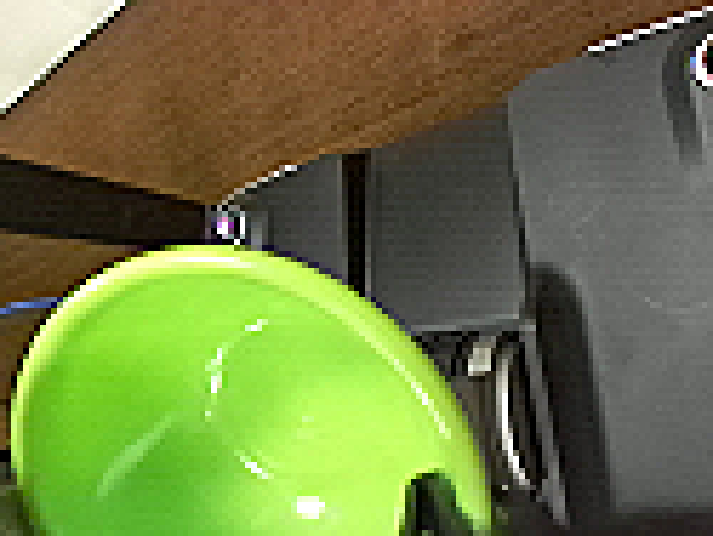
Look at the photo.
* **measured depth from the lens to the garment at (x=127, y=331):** No garment in view.
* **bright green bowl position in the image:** (x=231, y=402)
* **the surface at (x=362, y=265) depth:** 57 cm.
